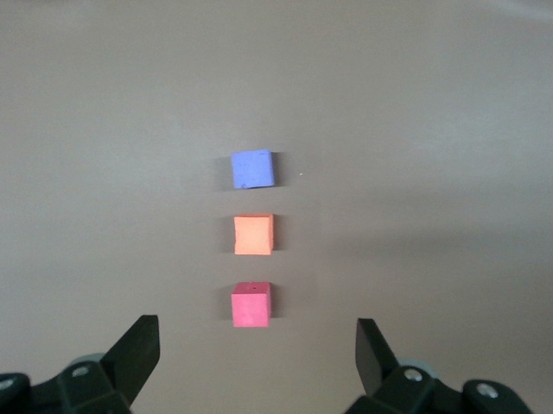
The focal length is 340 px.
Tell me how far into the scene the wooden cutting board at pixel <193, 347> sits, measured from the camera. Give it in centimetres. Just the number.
no wooden cutting board in view

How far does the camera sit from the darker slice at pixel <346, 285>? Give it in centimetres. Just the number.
not visible

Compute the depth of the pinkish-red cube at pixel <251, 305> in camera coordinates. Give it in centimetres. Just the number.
56.6

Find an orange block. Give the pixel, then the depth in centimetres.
<252, 235>, 55.0 cm

